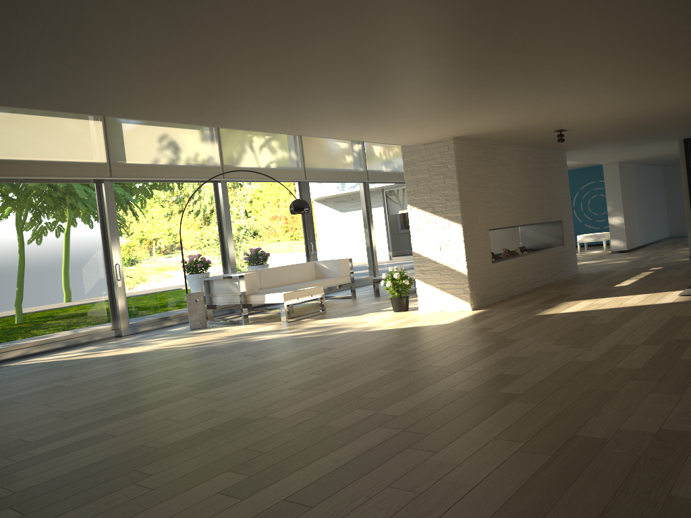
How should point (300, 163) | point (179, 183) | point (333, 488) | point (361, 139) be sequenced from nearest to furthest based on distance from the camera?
point (333, 488)
point (361, 139)
point (179, 183)
point (300, 163)

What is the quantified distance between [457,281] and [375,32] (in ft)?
13.8

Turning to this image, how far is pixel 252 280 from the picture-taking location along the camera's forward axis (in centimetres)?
799

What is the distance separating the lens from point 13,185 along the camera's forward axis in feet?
23.2

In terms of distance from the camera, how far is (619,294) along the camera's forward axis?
264 inches

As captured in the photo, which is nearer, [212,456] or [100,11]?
[100,11]

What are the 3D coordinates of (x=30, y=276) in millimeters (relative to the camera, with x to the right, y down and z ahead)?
(-3762, 306, 7151)

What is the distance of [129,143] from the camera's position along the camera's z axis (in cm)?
803

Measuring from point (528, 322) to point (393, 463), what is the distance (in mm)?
3419

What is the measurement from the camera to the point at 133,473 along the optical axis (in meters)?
2.72

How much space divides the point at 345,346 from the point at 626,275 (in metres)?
5.11

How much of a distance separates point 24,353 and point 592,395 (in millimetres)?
6371

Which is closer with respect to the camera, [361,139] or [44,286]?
[361,139]

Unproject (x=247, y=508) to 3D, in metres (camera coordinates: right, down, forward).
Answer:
(-0.36, 0.95, 2.22)

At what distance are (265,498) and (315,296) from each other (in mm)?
5620

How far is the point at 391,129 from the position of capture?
5718mm

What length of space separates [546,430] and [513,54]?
86.9 inches

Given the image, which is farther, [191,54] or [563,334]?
[563,334]

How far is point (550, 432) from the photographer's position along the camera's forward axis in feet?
8.73

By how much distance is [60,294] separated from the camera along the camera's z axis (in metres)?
7.41

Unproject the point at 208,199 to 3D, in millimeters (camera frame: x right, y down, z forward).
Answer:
(-2099, -789, 9191)

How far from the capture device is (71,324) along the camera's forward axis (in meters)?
7.49

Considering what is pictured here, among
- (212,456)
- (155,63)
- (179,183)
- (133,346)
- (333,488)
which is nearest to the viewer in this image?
(333,488)
